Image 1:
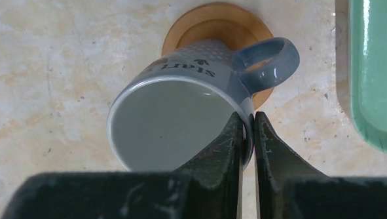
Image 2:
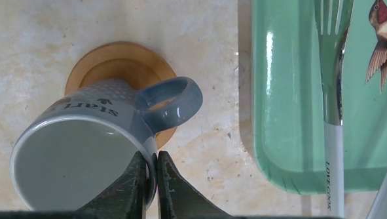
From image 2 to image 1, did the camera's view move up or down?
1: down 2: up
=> 1
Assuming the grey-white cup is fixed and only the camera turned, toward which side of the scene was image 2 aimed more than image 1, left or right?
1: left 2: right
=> 2
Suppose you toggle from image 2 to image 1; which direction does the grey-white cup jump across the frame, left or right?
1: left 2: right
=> 2
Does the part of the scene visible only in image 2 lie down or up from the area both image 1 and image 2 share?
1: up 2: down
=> 1
